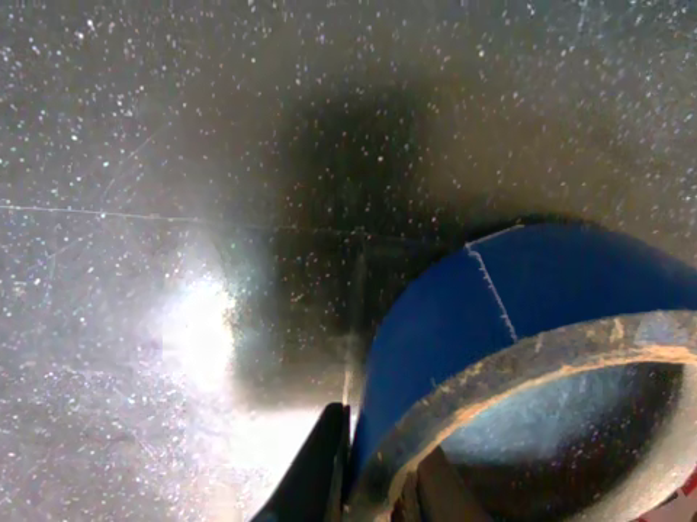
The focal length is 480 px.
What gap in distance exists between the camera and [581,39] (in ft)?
0.316

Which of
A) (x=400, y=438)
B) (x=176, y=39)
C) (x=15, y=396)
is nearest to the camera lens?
(x=400, y=438)

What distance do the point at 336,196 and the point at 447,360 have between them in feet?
0.171

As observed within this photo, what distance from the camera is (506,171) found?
10.3cm

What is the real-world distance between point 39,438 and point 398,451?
4.13 inches

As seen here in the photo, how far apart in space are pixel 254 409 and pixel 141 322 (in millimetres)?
35

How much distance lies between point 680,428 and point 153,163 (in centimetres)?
12.6

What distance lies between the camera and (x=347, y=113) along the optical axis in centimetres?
10.2

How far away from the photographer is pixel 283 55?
10.0cm

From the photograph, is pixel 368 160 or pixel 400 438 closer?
pixel 400 438

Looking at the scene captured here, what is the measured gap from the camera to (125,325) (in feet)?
0.378

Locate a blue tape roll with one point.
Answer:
(562,313)

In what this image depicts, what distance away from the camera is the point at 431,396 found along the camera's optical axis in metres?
0.063

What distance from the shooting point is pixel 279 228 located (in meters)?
0.108

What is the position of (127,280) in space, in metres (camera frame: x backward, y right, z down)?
(-0.113, -0.051, 0.005)

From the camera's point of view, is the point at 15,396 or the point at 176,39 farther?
the point at 15,396

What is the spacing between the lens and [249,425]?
0.397 feet

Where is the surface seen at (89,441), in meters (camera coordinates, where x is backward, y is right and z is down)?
(-0.124, -0.066, 0.047)
